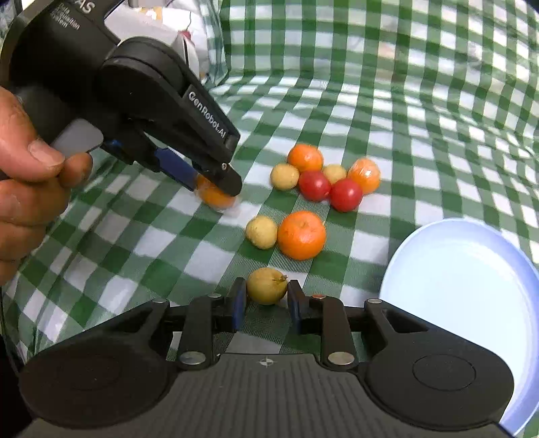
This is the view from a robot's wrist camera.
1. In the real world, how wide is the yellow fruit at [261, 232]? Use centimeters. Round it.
3 centimeters or so.
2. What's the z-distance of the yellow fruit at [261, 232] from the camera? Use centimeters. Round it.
About 20 centimeters.
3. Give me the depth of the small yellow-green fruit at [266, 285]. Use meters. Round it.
The small yellow-green fruit at [266, 285] sits about 0.14 meters away.
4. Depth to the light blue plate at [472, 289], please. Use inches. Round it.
Around 6 inches.
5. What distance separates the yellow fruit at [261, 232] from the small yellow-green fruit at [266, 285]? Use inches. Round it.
I'd say 3 inches.
